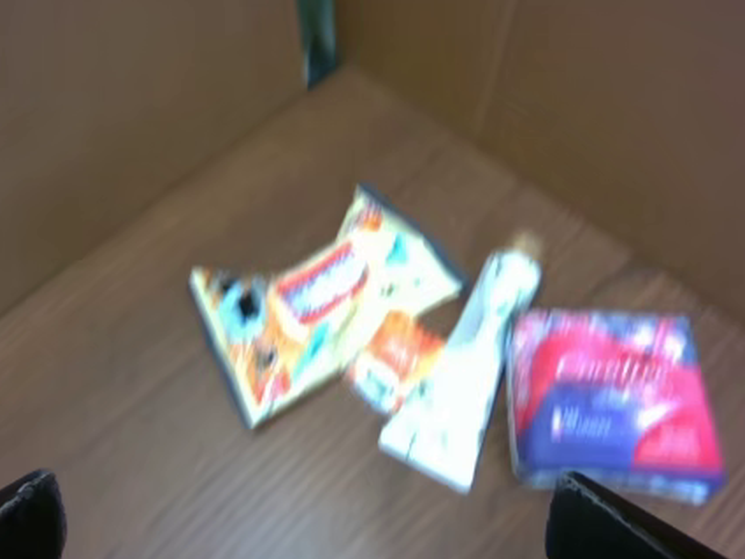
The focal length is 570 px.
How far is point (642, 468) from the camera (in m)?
0.382
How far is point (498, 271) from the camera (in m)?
0.467
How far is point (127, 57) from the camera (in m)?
0.487
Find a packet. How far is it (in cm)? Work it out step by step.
Position in the image: (290, 320)
Edge pixels: (215, 353), (421, 232)
Size in the image = sqrt((421 - 215)^2 + (353 - 232)^2) = 239 px
Real size: about 21.1 cm
Depth = focal length * real size / size in the image = 570 * 21.1 / 239 = 50.3 cm
